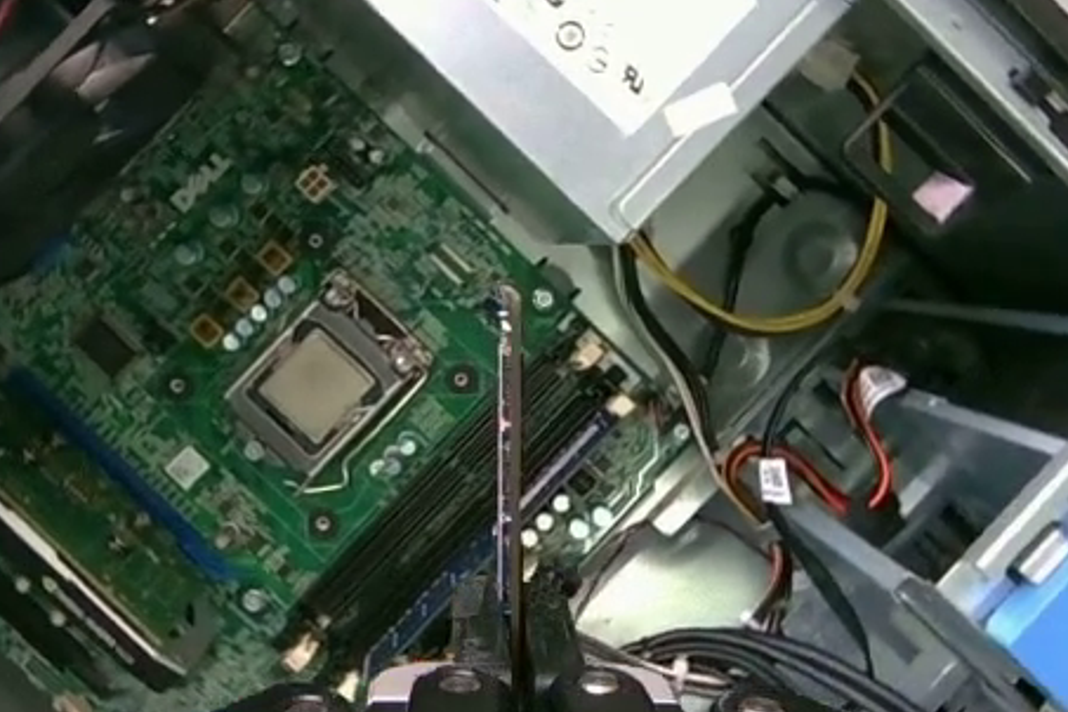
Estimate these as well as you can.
Is the processor socket more than 9 centimeters in width?

no

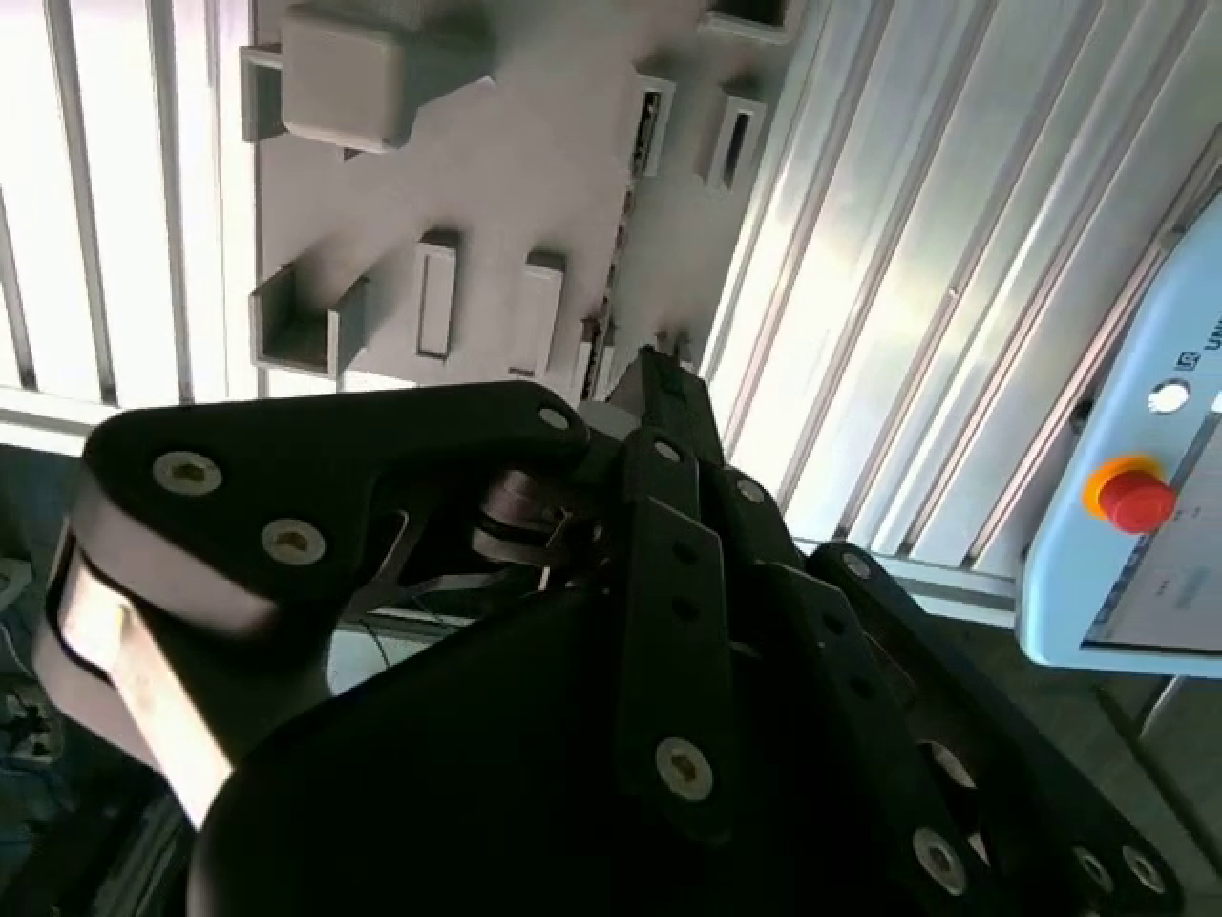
Is the red stop button more than 7 centimeters in width?

no

